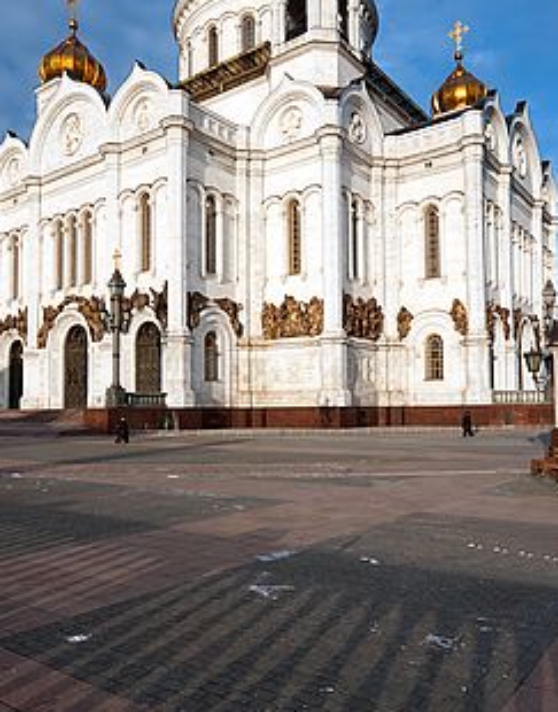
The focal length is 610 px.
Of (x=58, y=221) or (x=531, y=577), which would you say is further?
(x=58, y=221)

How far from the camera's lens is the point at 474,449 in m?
18.7

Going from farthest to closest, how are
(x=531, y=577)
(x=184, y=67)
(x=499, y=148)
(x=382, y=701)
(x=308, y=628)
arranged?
(x=184, y=67) → (x=499, y=148) → (x=531, y=577) → (x=308, y=628) → (x=382, y=701)

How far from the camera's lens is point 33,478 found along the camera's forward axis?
1306 centimetres

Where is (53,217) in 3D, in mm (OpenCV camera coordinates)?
(-13576, -8527, 40064)

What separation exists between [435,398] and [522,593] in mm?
28799

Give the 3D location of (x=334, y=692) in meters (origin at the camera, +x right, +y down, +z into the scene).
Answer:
(0.30, 1.74, 3.08)

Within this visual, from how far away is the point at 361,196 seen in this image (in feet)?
111

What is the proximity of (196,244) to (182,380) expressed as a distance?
7.18 meters

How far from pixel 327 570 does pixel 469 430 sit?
70.0 feet

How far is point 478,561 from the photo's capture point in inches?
214

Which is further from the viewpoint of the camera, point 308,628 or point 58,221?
point 58,221

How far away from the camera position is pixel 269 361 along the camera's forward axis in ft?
108

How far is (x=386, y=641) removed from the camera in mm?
3678

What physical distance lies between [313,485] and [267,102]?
28.9m

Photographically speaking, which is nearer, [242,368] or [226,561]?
[226,561]

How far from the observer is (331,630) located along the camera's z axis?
3919 millimetres

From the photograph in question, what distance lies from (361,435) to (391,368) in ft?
24.4

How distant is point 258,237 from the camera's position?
34510 mm

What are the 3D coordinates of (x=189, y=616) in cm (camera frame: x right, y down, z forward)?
(-61, 185, 436)

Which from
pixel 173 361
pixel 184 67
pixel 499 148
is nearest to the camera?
pixel 173 361

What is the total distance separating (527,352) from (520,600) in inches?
1375

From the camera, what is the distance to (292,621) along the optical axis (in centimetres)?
412
